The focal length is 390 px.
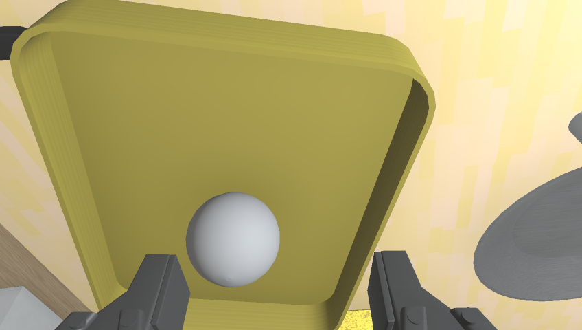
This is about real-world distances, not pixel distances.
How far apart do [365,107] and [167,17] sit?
12.7 centimetres

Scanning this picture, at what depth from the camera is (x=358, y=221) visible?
1.047 ft

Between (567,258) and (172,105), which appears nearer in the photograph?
(172,105)

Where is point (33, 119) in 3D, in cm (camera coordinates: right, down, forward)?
(-13.9, -2.5, 21.0)

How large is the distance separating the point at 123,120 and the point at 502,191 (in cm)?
28.3

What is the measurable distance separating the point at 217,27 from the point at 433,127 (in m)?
0.155

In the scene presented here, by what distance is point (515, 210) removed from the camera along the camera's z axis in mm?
299

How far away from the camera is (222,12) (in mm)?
210

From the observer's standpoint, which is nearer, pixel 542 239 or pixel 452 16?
pixel 452 16

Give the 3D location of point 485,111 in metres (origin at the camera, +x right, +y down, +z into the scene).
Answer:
(0.128, -0.035, 0.254)

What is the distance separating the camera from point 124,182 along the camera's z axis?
288 mm

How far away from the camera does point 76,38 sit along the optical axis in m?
0.216

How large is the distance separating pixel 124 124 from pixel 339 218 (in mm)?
176

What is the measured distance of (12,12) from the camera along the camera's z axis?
209mm

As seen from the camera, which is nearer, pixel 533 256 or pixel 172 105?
pixel 172 105

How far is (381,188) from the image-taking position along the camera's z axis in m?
0.277

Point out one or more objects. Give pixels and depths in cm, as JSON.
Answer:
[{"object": "tray", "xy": [219, 135], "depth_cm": 26.1}, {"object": "ball", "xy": [233, 239], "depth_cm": 24.7}]

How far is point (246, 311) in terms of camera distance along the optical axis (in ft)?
1.283
